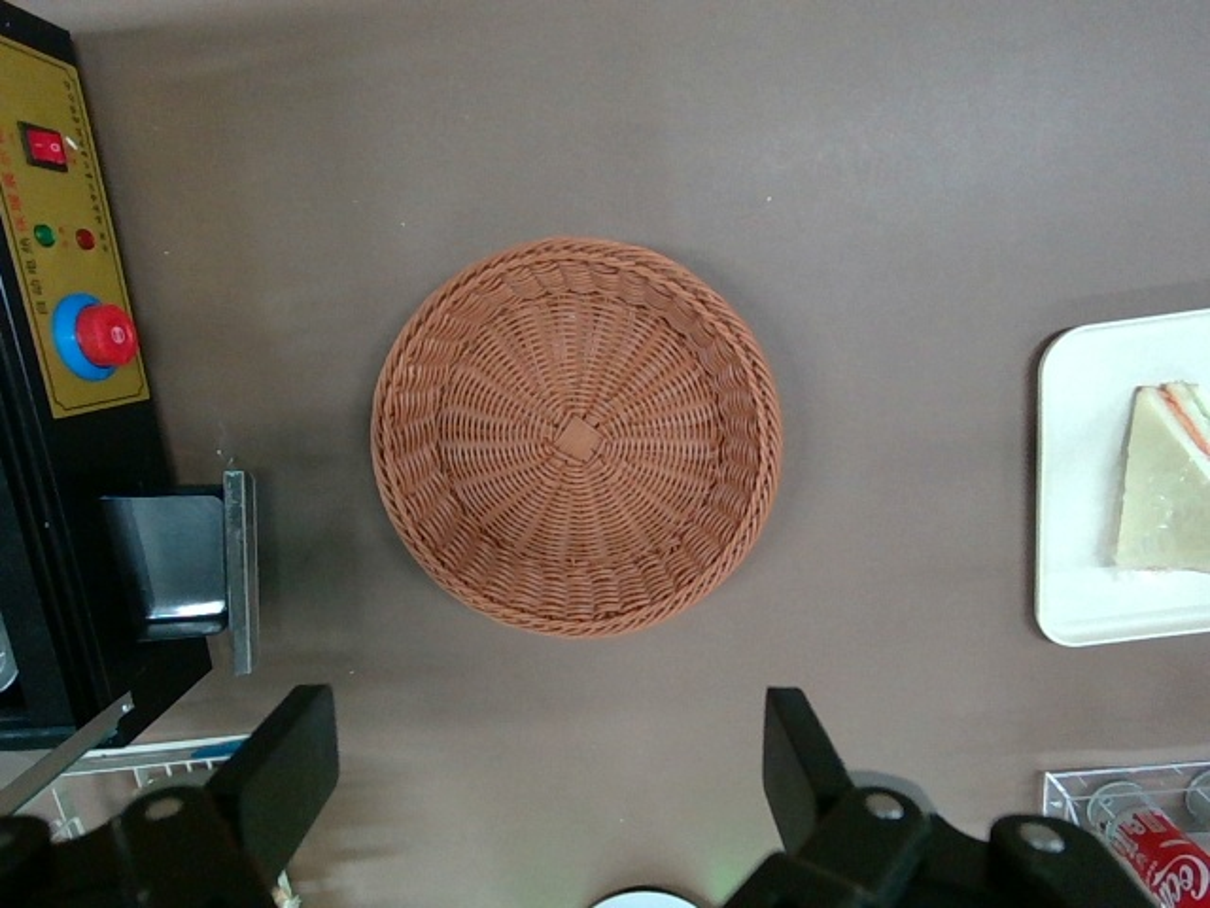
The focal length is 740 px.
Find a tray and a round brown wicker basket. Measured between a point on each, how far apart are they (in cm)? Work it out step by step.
Tray: pixel (1067, 492), depth ≈ 57.5 cm
Round brown wicker basket: pixel (577, 432), depth ≈ 56.0 cm
Offset across the image ≈ 38.9 cm
Depth offset = 57.5 − 56.0 = 1.5 cm
Distance = √(offset across the image² + depth offset²) = √(38.9² + 1.5²) = 38.9 cm
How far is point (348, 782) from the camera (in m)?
0.671
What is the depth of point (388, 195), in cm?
53.4
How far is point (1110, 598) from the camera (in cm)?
59.9
